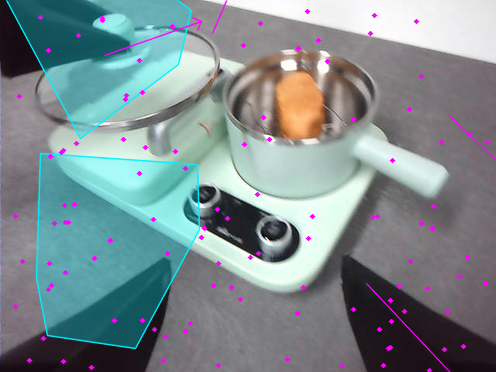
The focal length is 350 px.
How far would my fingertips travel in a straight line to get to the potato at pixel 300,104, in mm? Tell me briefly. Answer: My estimate: 263 millimetres.
